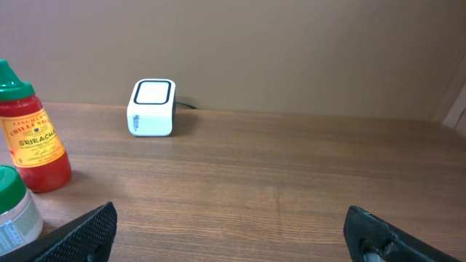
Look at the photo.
Input: Suppose a leash fixed at the camera lets a toy go as far as the white scanner near (151, 106) at most. Could the toy get to the bottle near (39, 156)?
(A) no (B) yes
Output: B
Input: Nudge the jar near (22, 222) a little leftward in the picture: are the white scanner near (151, 106) and the jar near (22, 222) then closer together or further apart?
(A) closer together (B) further apart
Output: B
Input: If this photo were printed on thin paper, held up to a light and viewed from the back, on which side would the white scanner near (151, 106) be: left or right?
(A) right (B) left
Output: A
Input: Using a camera frame where z increases straight out from the lens, is the z value of the jar near (22, 222) larger than that of the white scanner near (151, 106)?
(A) yes (B) no
Output: B
Input: Which side of the frame, left or right, is free of the bottle near (39, 156)?
(A) right (B) left
Output: A
